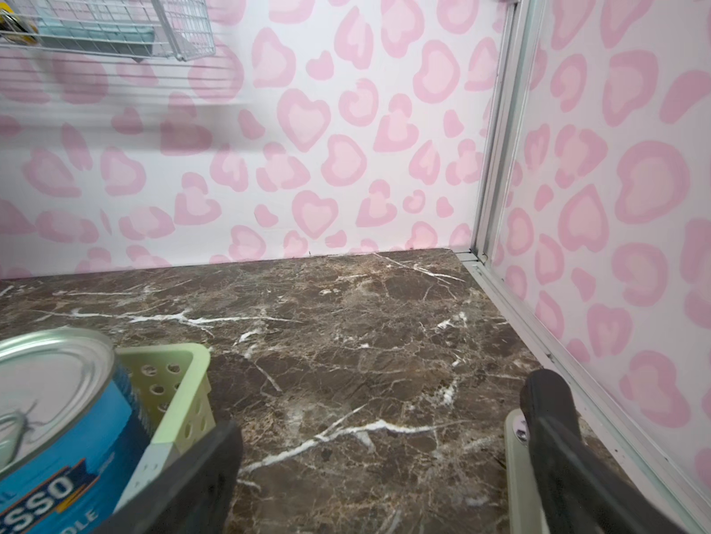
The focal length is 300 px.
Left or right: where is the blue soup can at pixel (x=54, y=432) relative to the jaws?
left
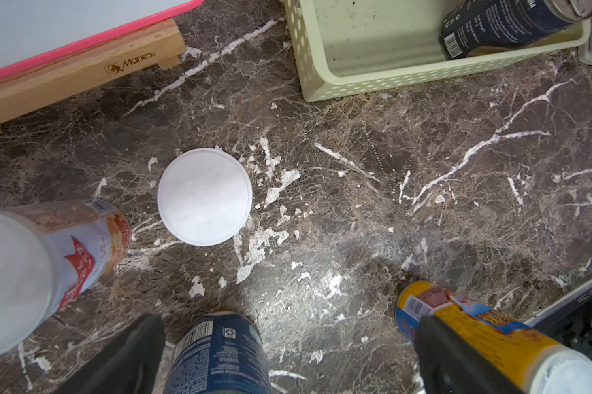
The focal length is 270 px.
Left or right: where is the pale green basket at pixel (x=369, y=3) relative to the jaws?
right
